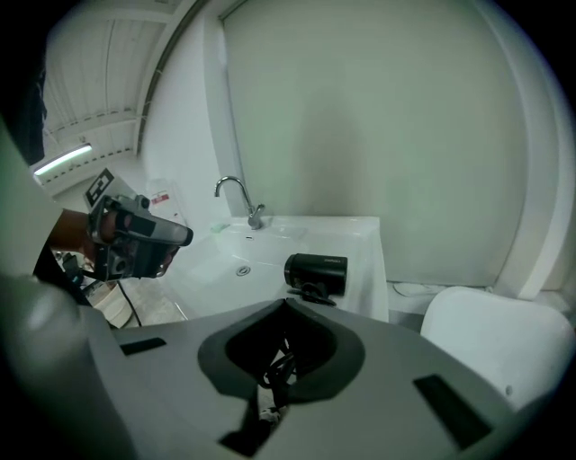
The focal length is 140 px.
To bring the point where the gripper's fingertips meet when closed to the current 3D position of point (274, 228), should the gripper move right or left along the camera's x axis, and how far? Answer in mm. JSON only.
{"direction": "left", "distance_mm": 57}

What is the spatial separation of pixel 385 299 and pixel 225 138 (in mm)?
950

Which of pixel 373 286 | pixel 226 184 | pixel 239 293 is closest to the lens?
pixel 373 286

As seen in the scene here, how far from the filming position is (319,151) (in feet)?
1.714

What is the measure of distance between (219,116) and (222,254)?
79.4 centimetres

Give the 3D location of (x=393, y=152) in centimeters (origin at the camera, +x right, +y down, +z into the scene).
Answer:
(38.4, -28.5, 38.4)

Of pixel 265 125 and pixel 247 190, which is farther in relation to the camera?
pixel 247 190

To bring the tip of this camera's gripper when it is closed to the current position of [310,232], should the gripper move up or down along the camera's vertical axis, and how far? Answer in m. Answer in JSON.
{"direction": "up", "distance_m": 0.044}

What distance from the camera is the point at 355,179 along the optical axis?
0.499m

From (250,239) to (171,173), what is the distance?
1.277 metres

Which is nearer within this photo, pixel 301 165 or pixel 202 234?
pixel 301 165

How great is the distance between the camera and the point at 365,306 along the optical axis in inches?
7.18

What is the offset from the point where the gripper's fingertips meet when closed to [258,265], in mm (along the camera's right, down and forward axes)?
(-126, 105, 477)

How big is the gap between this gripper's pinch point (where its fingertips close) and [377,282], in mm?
212

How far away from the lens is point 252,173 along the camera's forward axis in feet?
2.447

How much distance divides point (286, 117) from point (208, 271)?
82.0cm

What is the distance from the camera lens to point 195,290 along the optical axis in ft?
1.581

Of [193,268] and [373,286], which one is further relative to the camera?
[193,268]

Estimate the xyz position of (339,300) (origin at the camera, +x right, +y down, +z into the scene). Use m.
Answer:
(0.088, 0.123, 0.213)

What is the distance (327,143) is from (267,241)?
18.60 inches

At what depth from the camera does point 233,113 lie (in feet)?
2.069

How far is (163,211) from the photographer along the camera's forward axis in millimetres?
1112

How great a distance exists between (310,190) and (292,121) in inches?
12.87

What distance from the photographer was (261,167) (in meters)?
0.698

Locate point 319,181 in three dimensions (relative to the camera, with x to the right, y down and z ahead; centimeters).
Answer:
(13.5, -21.5, 58.0)

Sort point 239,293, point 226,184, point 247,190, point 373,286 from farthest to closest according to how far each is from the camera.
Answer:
point 247,190
point 226,184
point 239,293
point 373,286

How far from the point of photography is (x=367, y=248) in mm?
339
